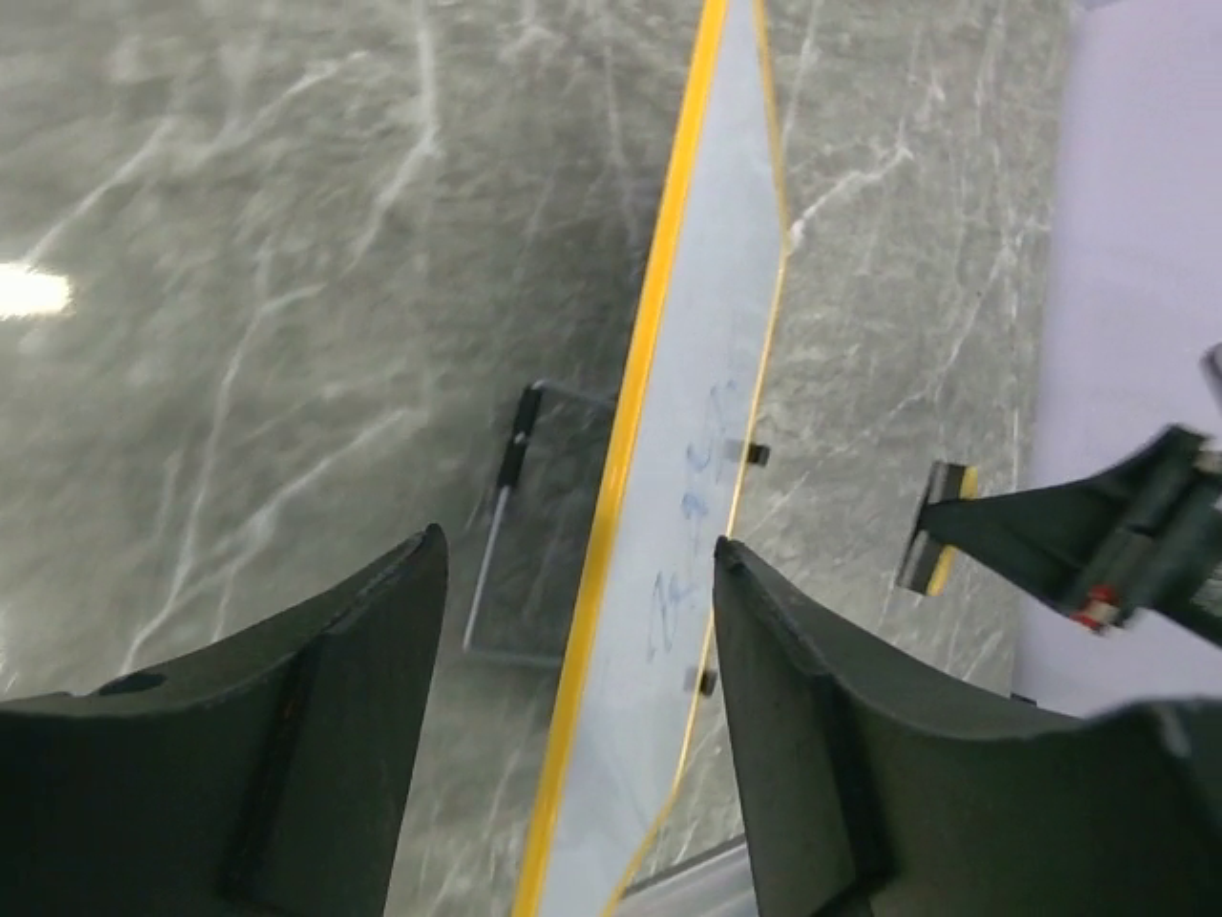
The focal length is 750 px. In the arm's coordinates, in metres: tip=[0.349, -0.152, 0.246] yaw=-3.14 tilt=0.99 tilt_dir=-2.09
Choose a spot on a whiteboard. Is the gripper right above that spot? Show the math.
Whiteboard: pixel (673, 476)
Where the gripper would land: (288, 470)
Offset right in the image ≈ 0.094 m
Offset up in the image ≈ 0.005 m
Image right, in the arm's axes = (cos(yaw), sin(yaw)) = (cos(-3.14), sin(-3.14)) = (-1.000, -0.002)
Image up, in the arm's axes = (-sin(yaw), cos(yaw)) = (0.002, -1.000)
Move = offset right · image right + offset up · image up = 0.094 · (-1.000, -0.002) + 0.005 · (0.002, -1.000) = (-0.094, -0.005) m
Target = tip + move = (0.349, -0.152) + (-0.094, -0.005) = (0.255, -0.157) m
Distance to move = √((-0.094)² + (-0.005)²) = 0.094 m
Lined up (within 0.02 m)? 0.094 ≥ 0.02, so no
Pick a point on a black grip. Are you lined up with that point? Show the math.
Black grip: pixel (531, 396)
Where the gripper would land: (288, 470)
Offset right in the image ≈ 0.122 m
Offset up in the image ≈ 0.035 m
Image right, in the arm's axes = (cos(yaw), sin(yaw)) = (cos(-3.14), sin(-3.14)) = (-1.000, -0.002)
Image up, in the arm's axes = (-sin(yaw), cos(yaw)) = (0.002, -1.000)
Move = offset right · image right + offset up · image up = 0.122 · (-1.000, -0.002) + 0.035 · (0.002, -1.000) = (-0.122, -0.035) m
Target = tip + move = (0.349, -0.152) + (-0.122, -0.035) = (0.227, -0.187) m
Distance to move = √((-0.122)² + (-0.035)²) = 0.127 m
Lined up (within 0.02 m)? 0.127 ≥ 0.02, so no
